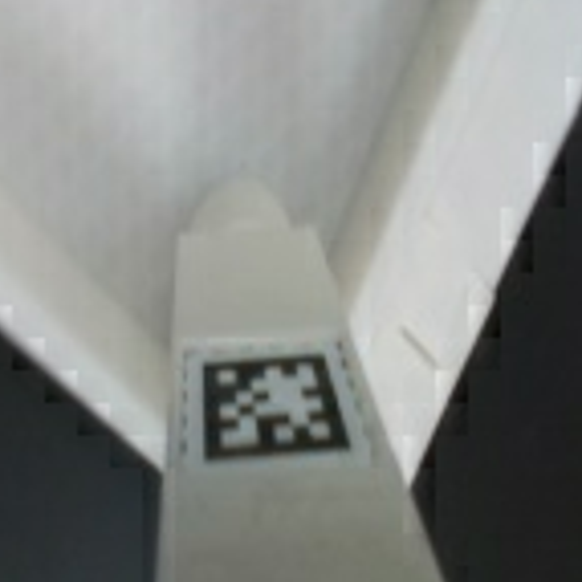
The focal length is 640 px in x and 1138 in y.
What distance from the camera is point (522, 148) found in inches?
5.95

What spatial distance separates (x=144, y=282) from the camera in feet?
0.554

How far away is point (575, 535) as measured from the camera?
0.206 meters

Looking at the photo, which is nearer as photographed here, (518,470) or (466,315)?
(466,315)

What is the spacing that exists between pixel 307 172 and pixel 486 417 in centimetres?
7.0

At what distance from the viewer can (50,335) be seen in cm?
14.1

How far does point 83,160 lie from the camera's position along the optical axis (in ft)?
0.528

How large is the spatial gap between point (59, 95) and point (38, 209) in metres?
0.018

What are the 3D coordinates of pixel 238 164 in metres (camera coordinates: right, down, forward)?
(-0.014, -0.018, 0.167)

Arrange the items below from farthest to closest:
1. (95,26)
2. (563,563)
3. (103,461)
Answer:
(563,563) → (103,461) → (95,26)

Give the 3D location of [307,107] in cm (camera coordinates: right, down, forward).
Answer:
(0.4, -2.7, 16.7)

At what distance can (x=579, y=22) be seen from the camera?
14.8 cm

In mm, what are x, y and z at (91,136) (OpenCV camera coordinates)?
(-50, -22, 160)

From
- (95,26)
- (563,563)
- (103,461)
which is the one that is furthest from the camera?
(563,563)

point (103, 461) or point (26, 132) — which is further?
point (103, 461)

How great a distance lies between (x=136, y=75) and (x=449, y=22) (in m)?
0.075

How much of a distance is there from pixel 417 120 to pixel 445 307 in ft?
0.085

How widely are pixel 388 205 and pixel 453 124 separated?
0.68 inches

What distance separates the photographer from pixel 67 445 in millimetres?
178

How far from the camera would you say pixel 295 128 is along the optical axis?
16.8 cm

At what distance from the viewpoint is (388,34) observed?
0.167 metres

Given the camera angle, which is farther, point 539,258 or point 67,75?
point 539,258

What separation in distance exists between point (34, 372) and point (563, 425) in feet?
0.507
